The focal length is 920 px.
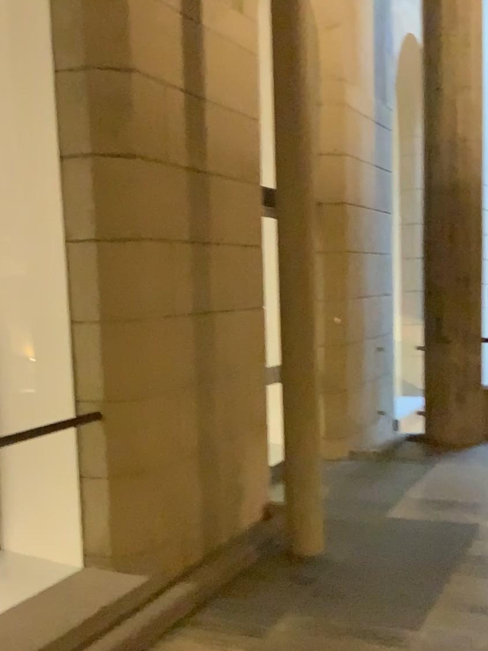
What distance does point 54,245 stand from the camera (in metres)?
4.43

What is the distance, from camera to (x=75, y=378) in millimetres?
4426

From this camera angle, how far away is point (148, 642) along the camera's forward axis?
374cm

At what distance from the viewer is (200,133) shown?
16.7 feet

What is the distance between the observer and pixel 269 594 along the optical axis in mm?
4286

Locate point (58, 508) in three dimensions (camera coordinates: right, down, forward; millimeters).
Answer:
(-936, 921, 4546)

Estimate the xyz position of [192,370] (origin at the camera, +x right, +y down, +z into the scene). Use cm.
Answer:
(-28, 24, 494)

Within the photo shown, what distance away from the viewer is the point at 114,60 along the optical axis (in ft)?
14.4

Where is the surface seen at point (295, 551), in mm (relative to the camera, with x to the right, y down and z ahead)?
(271, 1189, 4762)

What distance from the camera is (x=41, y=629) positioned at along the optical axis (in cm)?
366

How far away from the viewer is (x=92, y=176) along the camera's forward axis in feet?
14.3

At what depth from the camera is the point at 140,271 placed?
4486mm
